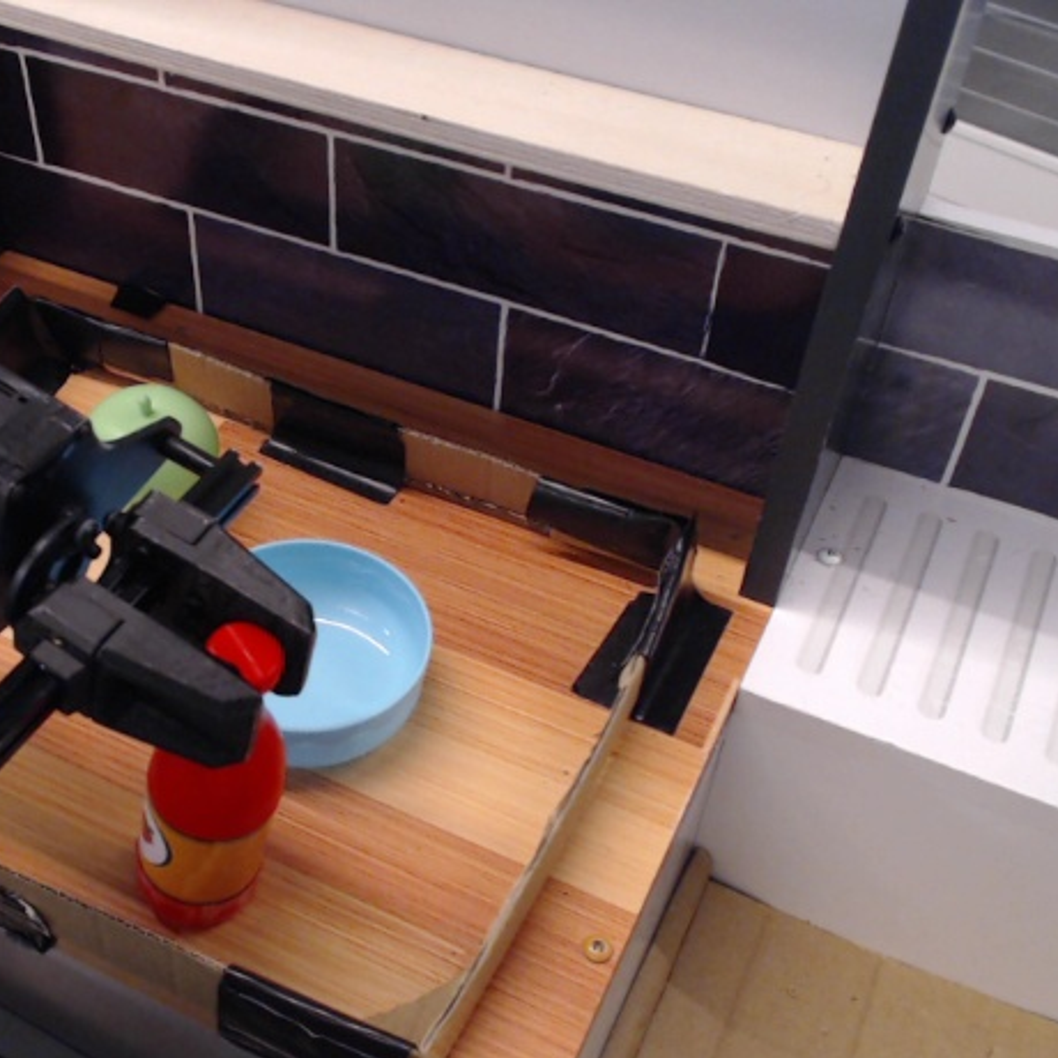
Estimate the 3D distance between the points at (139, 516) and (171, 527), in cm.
0.8
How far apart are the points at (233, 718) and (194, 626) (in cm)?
3.8
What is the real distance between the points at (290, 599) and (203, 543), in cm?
2.3
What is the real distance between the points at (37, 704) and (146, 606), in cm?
3.8
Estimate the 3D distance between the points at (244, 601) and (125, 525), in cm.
3.6
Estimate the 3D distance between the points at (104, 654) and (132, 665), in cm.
0.6
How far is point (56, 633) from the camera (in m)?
0.290
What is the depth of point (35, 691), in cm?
28.9
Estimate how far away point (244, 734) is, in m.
0.296
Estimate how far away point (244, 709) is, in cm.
28.8
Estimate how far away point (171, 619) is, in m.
0.327
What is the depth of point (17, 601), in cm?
31.6
